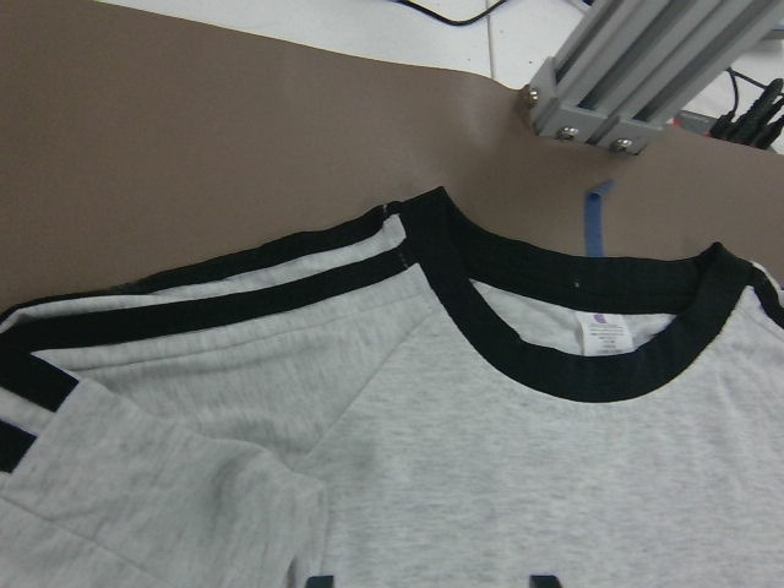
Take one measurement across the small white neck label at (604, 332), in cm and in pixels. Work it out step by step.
Actual span ≈ 2.0 cm
Opposite edges: (603, 313), (606, 355)
Apparent span = √((606 − 603)² + (355 − 313)²) = 42 px
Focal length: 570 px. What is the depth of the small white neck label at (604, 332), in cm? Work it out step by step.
Distance from the camera = focal length × actual span ÷ apparent span = 570 × 2.0 ÷ 42 = 27.1 cm
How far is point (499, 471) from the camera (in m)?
0.23
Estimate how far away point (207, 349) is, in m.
0.21
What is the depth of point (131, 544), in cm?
18.0
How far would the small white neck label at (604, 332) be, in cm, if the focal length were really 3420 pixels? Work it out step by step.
Distance from the camera = focal length × actual span ÷ apparent span = 3420 × 2.0 ÷ 42 = 162.9 cm
